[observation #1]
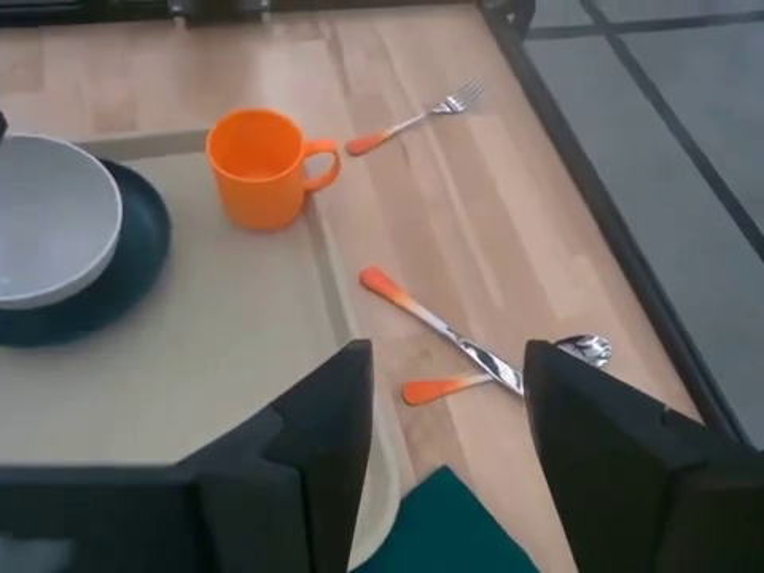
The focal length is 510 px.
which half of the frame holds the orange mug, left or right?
left
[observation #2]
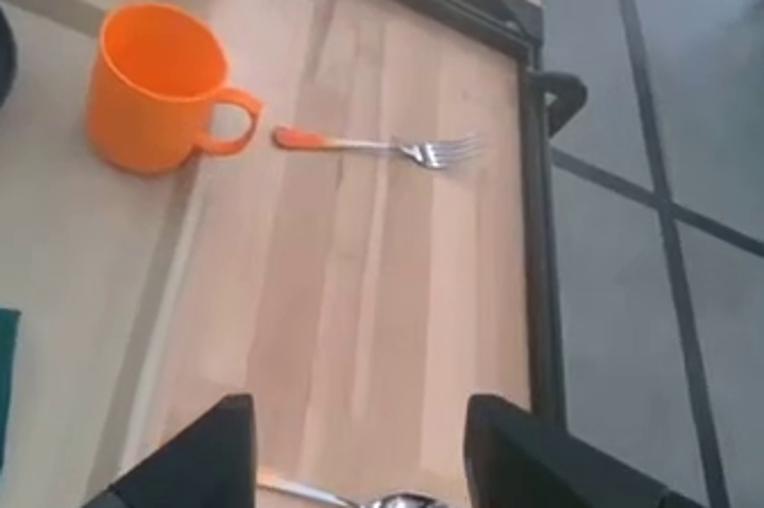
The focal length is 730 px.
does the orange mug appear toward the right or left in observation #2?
left
